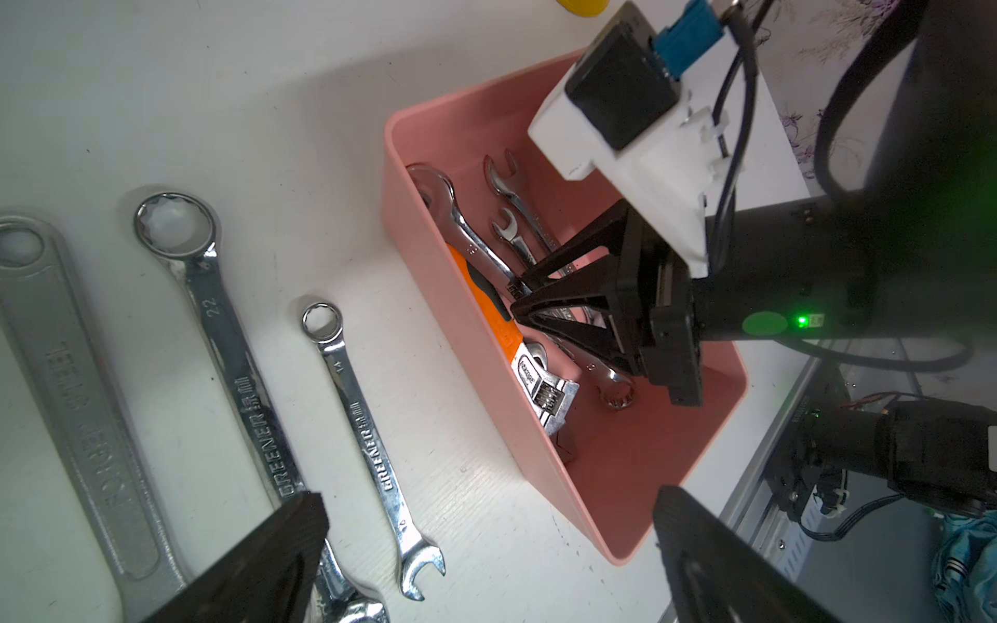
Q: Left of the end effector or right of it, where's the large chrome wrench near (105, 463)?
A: left
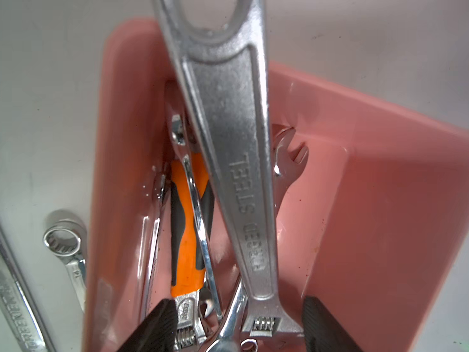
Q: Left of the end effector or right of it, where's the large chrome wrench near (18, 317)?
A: left
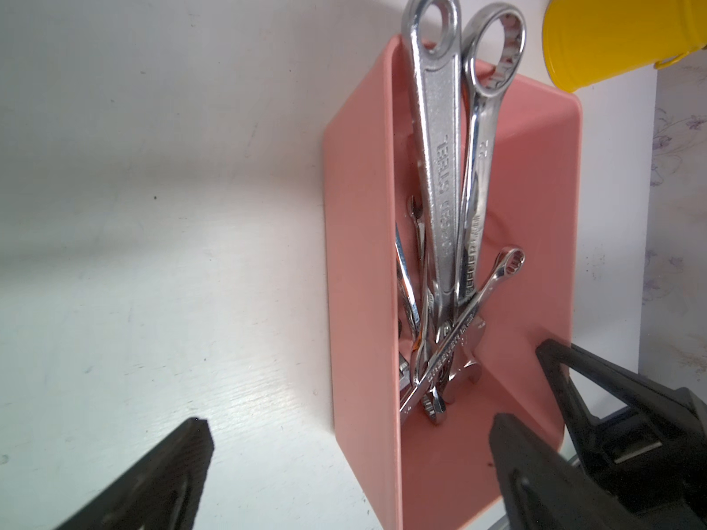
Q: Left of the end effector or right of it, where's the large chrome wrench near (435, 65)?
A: right
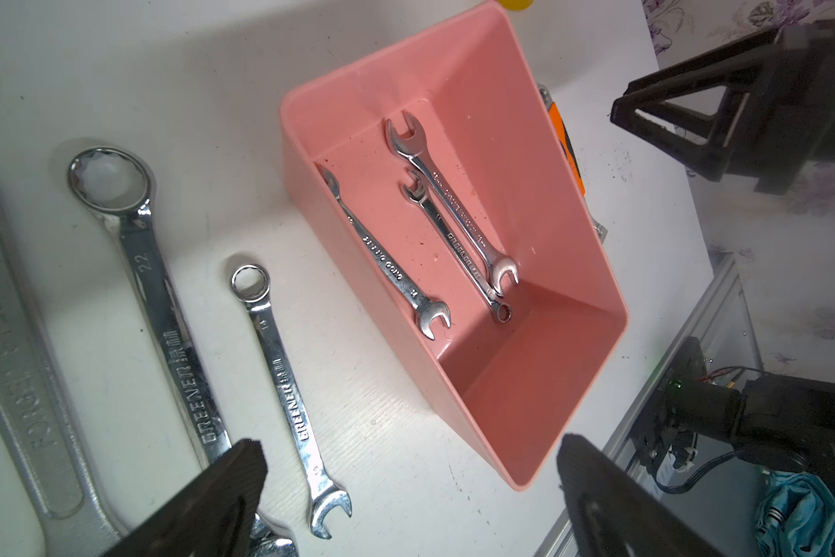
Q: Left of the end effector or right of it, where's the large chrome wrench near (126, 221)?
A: left
